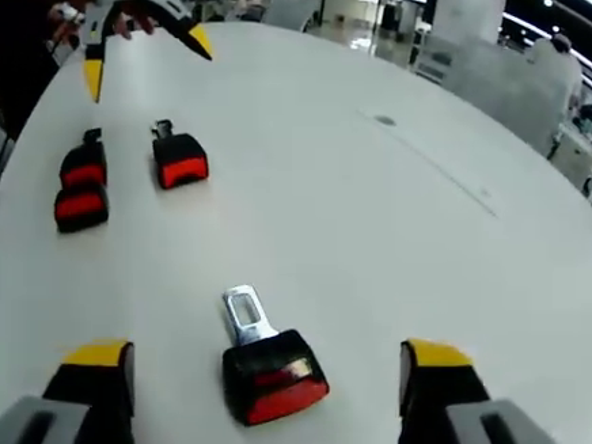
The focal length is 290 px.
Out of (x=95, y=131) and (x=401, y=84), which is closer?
(x=95, y=131)

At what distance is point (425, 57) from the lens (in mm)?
2350

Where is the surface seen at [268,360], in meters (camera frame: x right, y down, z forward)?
(-0.012, 0.070, 0.132)

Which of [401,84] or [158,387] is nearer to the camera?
[158,387]

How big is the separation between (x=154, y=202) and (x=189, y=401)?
0.177m

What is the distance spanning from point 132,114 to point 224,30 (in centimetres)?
104.2

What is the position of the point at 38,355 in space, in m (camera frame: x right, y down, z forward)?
(-0.168, 0.093, 0.117)

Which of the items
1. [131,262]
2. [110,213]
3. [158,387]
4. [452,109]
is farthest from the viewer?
[452,109]

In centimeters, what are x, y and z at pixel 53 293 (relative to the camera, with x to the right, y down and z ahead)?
(-17.9, 5.6, 15.3)

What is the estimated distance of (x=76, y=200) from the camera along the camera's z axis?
18.7cm

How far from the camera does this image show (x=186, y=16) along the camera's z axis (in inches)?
10.35

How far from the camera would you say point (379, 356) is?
176 millimetres

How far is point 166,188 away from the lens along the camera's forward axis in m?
0.252

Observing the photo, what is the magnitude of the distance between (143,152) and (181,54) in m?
0.570

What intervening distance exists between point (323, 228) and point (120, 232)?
177mm

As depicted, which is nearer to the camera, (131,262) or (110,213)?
(131,262)

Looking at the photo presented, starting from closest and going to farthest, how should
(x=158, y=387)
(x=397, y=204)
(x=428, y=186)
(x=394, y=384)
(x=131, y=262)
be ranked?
1. (x=158, y=387)
2. (x=394, y=384)
3. (x=131, y=262)
4. (x=397, y=204)
5. (x=428, y=186)

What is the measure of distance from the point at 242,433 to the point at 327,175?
10.28 inches

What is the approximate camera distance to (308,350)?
0.466 ft

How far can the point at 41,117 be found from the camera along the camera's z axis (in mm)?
345

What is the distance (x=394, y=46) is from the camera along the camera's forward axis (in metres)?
4.727

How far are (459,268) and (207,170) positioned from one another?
0.876 feet

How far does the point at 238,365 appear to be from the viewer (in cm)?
13.0
